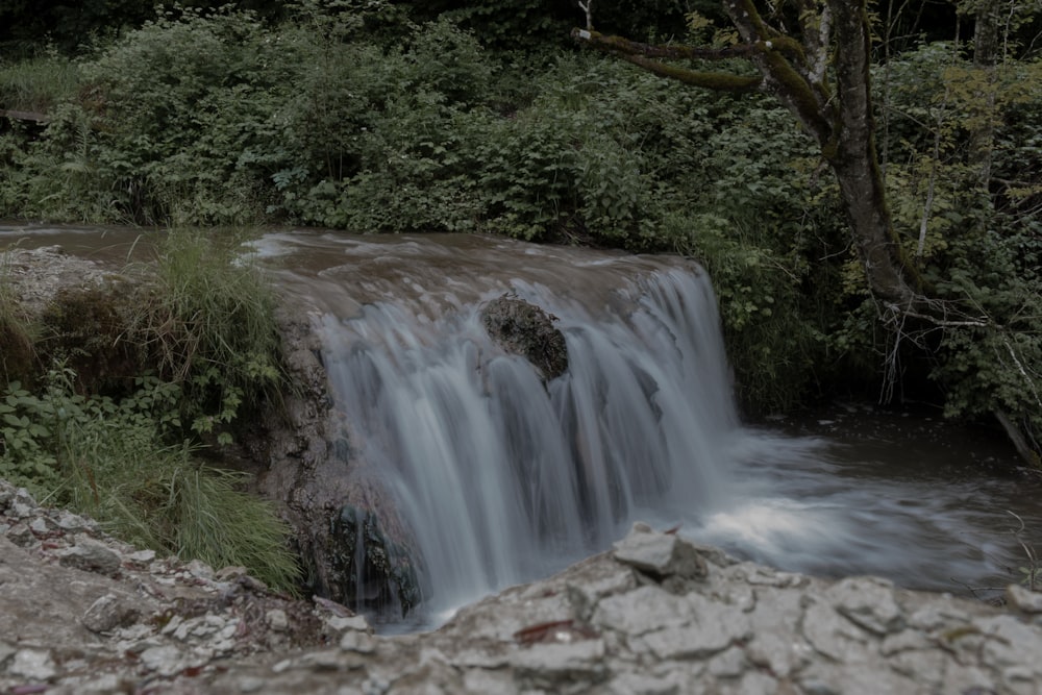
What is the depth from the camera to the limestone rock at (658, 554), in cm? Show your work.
Edge pixels: (612, 548), (705, 566)
Physical span across the line of sight ≈ 27.5 cm
Span in pixels = √((705 - 612)² + (566 - 548)²) = 95 px
Focal length ≈ 770 px
Depth = focal length × physical span / span in pixels = 770 × 27.5 / 95 = 222.9 cm
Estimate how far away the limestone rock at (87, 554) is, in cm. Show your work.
Edge pixels: (62, 551), (122, 566)
Physical span across the line of sight ≈ 22.4 cm
Span in pixels = √((122 - 62)² + (566 - 551)²) = 62 px
Depth = focal length × physical span / span in pixels = 770 × 22.4 / 62 = 278.2 cm
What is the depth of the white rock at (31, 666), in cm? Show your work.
Edge pixels: (6, 668), (56, 673)
Physical span across the line of sight ≈ 13.6 cm
Span in pixels = √((56 - 6)² + (673 - 668)²) = 50 px
Depth = focal length × physical span / span in pixels = 770 × 13.6 / 50 = 209.4 cm
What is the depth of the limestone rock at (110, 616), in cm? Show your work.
Edge pixels: (82, 622), (134, 605)
Physical span across the line of sight ≈ 17.4 cm
Span in pixels = √((134 - 82)² + (622 - 605)²) = 55 px
Depth = focal length × physical span / span in pixels = 770 × 17.4 / 55 = 243.6 cm
